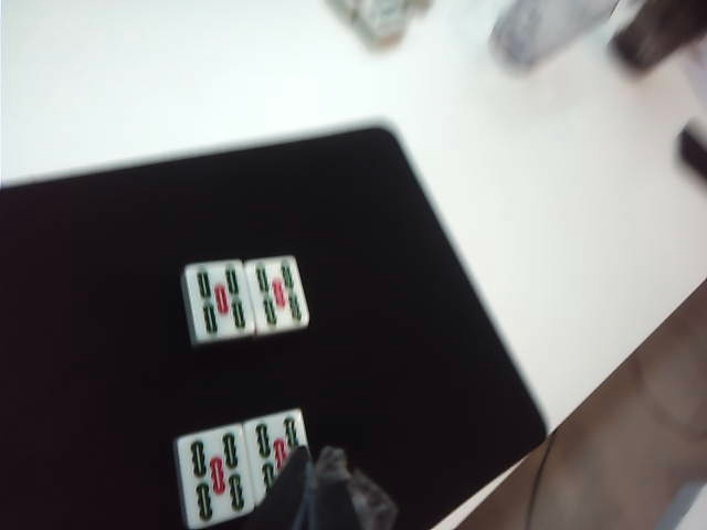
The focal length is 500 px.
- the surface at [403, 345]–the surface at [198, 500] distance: 0.166 m
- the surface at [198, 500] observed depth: 0.248 m
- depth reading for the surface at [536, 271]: 0.453 m
